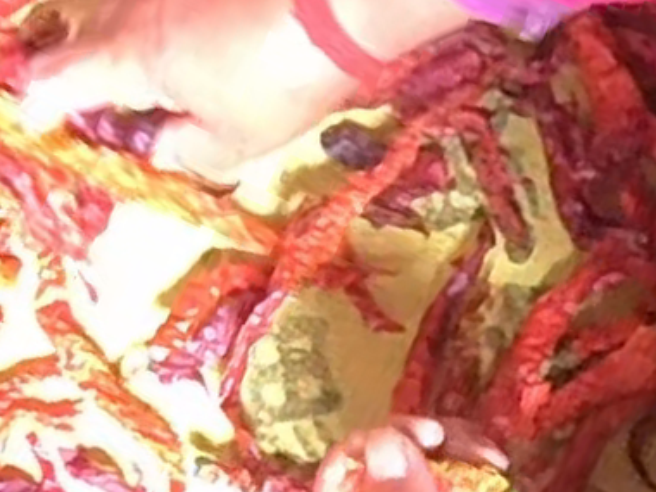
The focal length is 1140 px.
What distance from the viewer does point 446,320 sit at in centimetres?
41.7

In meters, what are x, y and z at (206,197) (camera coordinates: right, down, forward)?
(-0.044, -0.017, 0.404)

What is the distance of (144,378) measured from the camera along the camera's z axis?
40.1cm

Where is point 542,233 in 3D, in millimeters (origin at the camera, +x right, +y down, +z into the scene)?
(82, -5, 441)

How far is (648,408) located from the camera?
0.429m

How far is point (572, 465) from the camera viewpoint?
42.0 cm

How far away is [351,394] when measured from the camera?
1.375 feet

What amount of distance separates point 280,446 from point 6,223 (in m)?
0.127

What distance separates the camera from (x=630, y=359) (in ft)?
1.362

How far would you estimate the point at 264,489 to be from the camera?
39.6 centimetres

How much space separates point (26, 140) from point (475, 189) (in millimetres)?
169

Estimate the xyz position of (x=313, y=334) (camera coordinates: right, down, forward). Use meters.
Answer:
(-0.006, 0.033, 0.420)

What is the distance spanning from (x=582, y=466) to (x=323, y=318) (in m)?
0.108

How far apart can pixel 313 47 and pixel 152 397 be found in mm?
150

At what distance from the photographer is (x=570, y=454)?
1.377ft

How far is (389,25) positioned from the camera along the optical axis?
0.314 m
